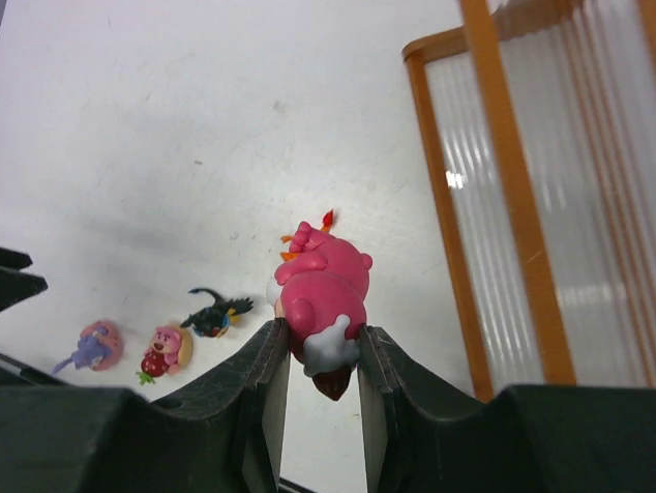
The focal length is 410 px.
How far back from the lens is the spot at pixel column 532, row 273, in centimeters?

30.4 cm, roughly.

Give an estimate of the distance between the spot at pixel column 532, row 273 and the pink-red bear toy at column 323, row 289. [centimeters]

That's roughly 22.5 cm.

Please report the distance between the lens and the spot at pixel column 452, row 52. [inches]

Roughly 18.3 in from the viewpoint.

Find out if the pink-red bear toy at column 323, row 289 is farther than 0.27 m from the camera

no

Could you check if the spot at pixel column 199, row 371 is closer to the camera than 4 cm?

no

